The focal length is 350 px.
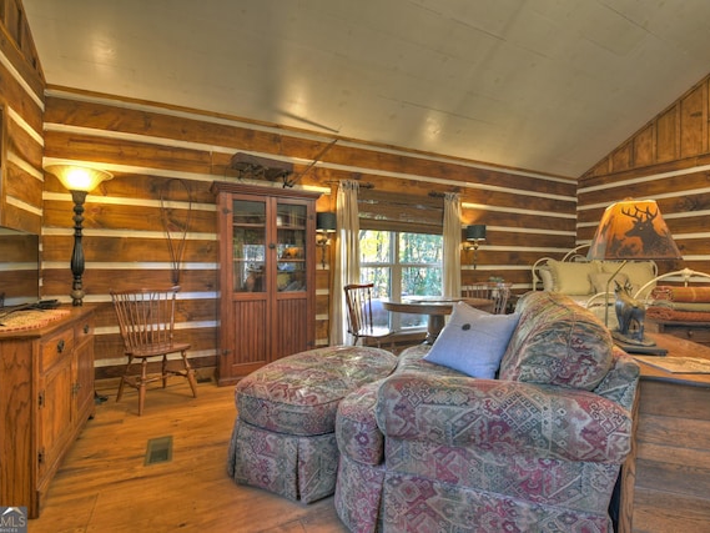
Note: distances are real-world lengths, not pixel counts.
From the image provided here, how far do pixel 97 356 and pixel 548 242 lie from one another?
5851 mm

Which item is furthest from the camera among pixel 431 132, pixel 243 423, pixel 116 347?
pixel 431 132

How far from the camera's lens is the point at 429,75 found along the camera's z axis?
11.2 feet

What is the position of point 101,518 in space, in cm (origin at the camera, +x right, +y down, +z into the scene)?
(-111, 110, 150)

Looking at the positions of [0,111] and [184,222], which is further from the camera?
[184,222]

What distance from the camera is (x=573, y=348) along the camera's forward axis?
1.23 m

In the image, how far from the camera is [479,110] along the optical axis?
3983 millimetres

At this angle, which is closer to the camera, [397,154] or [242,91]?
[242,91]

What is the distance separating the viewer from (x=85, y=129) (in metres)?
2.89

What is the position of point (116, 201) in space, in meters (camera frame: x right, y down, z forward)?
(-2.08, -0.57, 2.99)

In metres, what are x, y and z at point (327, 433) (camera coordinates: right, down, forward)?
(-0.13, 0.78, 1.62)

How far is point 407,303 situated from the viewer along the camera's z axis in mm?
2986

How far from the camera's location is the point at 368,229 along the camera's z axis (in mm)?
4153

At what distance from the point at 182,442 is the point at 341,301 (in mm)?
2085

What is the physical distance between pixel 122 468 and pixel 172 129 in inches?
108

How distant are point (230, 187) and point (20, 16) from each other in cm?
173

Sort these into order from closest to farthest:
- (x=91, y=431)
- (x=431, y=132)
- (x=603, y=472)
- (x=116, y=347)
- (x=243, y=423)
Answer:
(x=603, y=472), (x=243, y=423), (x=91, y=431), (x=116, y=347), (x=431, y=132)

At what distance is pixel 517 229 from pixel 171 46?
4.69 meters

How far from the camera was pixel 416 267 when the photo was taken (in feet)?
15.2

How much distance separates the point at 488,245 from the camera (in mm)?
4984

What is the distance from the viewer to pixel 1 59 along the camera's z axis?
2089 mm

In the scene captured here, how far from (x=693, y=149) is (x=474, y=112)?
9.59ft

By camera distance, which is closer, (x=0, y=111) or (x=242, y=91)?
(x=0, y=111)
